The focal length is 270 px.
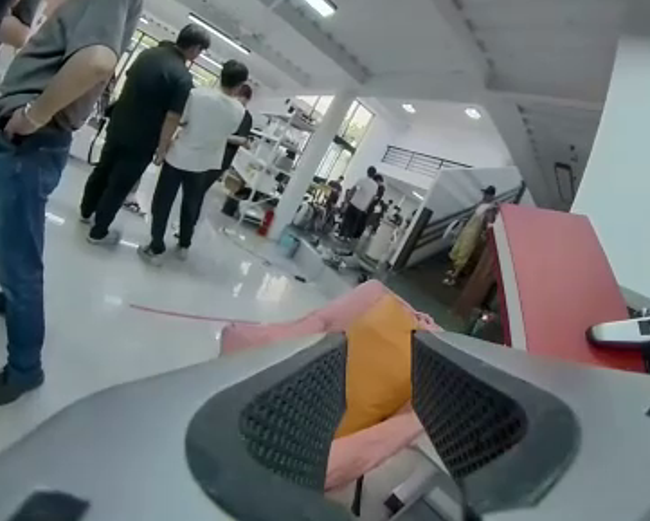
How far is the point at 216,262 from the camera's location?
2.75 meters

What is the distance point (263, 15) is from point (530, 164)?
4.37 meters

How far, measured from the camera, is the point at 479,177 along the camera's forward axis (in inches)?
191.29

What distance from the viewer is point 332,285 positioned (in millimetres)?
3212

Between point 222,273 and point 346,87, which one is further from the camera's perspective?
point 346,87

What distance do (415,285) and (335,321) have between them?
361.6cm

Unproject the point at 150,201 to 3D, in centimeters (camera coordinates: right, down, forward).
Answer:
(-211.6, -62.3, 306.9)

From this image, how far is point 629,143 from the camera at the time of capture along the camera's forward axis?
1.800ft

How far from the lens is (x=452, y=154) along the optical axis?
463.3 cm

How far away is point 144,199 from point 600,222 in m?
3.96

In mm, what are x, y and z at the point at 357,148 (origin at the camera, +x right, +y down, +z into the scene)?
(595, -2185, 5025)

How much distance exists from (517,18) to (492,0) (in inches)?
9.15

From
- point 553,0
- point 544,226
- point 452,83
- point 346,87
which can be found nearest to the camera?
point 544,226

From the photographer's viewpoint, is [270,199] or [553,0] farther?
[270,199]

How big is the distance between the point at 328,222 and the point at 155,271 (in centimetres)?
352.2

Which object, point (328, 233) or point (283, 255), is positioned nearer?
point (283, 255)

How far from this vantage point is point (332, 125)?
151.97 inches

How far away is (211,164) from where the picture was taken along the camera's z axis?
2.06 m

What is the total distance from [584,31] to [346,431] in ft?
8.32

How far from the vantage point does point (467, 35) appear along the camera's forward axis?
1.51 m

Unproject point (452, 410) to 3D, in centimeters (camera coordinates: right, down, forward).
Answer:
(4.4, 5.7, 9.1)

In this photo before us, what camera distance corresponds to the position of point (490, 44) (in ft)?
4.99

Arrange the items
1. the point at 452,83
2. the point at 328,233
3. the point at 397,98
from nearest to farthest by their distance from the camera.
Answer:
the point at 452,83 → the point at 397,98 → the point at 328,233
